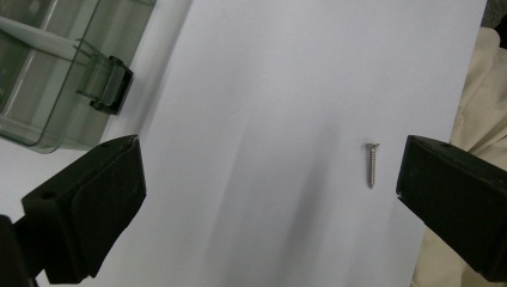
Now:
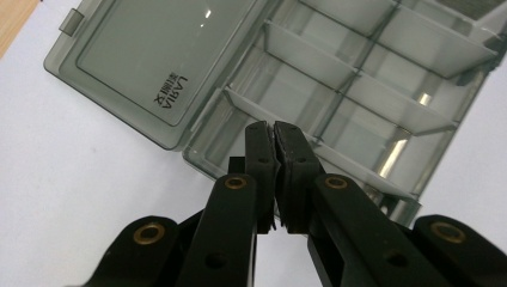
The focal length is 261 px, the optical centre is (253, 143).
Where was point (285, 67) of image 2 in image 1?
out of view
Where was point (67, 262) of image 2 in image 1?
out of view
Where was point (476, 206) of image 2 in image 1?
[236, 69]
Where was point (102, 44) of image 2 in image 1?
out of view
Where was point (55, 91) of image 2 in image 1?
out of view
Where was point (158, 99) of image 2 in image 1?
out of view
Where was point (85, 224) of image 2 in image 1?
out of view
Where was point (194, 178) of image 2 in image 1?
out of view
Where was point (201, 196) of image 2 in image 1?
out of view
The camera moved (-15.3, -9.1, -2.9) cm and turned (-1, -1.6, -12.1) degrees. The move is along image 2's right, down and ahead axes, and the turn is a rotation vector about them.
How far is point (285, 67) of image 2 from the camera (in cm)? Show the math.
Same point in image 1: out of view, so can't triangulate
Depth by eye ≈ 19.6 cm
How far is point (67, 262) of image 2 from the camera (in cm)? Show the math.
Same point in image 1: out of view, so can't triangulate
Depth by eye ≈ 18.9 cm
